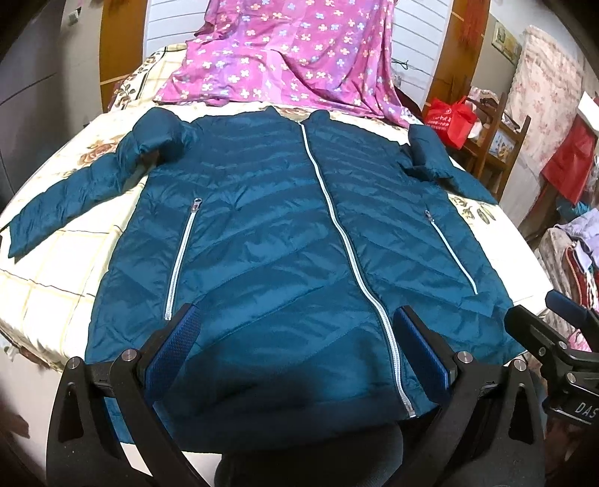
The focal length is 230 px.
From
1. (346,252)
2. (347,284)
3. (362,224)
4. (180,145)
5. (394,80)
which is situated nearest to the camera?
(347,284)

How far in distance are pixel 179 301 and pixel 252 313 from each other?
68 millimetres

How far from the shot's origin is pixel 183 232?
23.6 centimetres

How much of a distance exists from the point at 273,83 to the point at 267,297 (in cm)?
97.1

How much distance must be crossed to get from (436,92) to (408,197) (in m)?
1.394

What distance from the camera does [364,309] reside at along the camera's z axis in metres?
0.178

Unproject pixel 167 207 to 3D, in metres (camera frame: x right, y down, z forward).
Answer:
(-0.164, -0.049, 0.258)

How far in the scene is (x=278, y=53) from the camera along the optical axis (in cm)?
79.7

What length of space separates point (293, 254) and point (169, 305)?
12.7cm

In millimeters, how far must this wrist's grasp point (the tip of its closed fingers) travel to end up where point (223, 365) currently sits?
68

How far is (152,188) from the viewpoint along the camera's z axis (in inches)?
10.67

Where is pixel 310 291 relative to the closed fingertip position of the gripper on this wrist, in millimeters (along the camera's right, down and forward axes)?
(12, 4, 63)

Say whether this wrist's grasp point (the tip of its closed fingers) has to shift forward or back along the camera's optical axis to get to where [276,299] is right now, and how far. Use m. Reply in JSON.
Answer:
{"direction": "forward", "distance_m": 0.051}

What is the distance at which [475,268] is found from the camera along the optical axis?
0.893 feet

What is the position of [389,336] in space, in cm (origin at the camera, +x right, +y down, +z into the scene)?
(7.0, 6.9, 15.4)

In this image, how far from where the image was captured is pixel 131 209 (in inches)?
10.01

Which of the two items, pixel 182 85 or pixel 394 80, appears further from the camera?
pixel 394 80

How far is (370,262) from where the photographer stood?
0.762ft

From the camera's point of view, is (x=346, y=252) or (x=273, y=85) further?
(x=273, y=85)

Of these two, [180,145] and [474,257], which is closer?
[474,257]

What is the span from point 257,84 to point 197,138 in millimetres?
578

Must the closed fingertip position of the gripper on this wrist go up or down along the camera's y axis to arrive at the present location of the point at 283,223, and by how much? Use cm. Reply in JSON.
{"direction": "up", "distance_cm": 5.9}

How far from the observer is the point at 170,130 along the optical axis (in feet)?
0.979

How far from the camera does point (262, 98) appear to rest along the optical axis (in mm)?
787

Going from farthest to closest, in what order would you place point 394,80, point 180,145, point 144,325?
point 394,80 > point 180,145 > point 144,325

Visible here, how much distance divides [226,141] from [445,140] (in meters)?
1.262

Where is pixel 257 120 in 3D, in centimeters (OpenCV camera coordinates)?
(-9.4, -29.4, 47.9)
